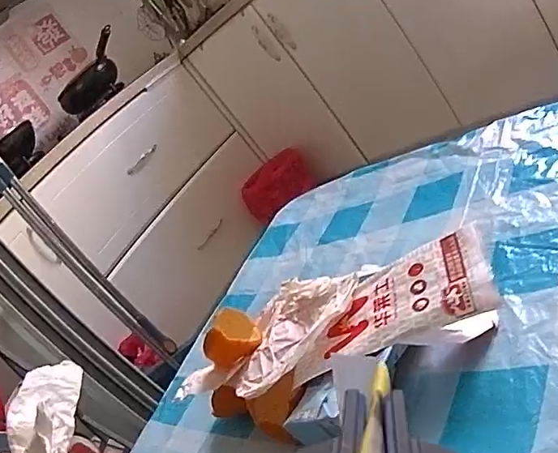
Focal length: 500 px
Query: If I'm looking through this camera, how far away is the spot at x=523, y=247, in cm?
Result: 30.9 cm
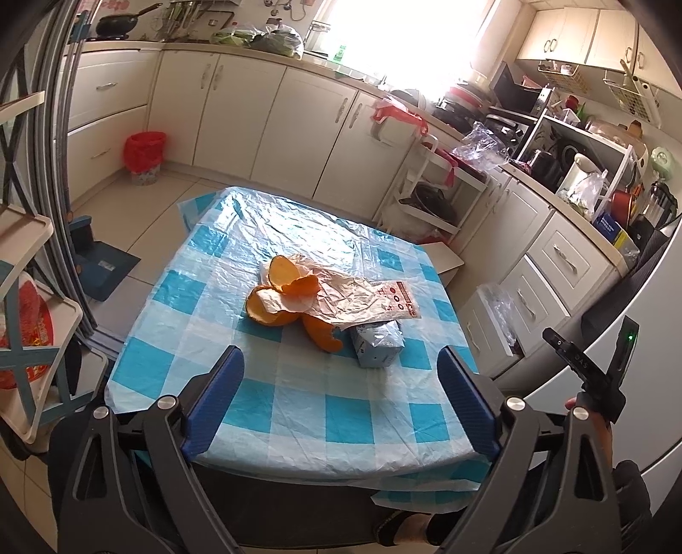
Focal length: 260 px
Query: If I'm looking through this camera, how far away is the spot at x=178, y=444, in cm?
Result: 5.4 cm
